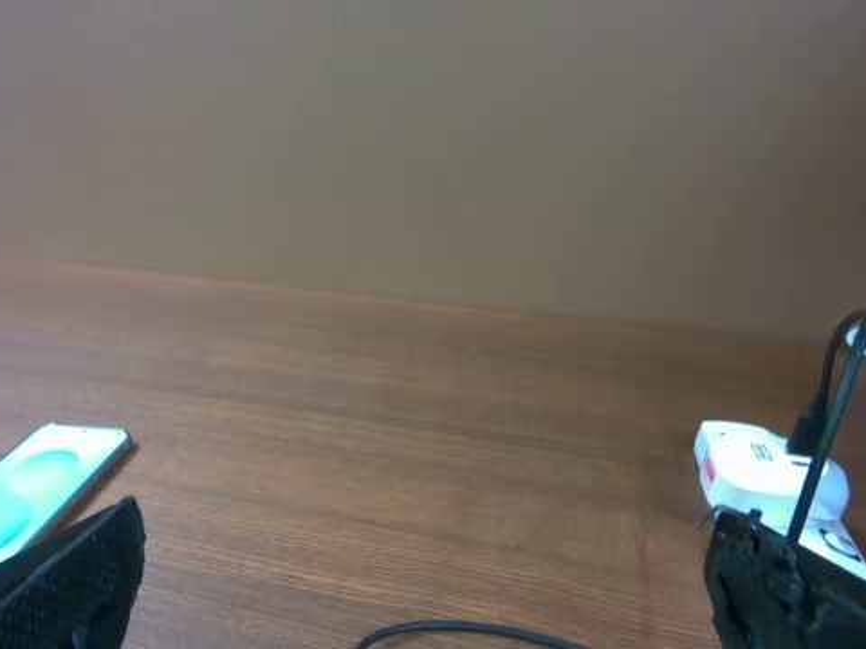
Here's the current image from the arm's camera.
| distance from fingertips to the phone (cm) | 35.2 |
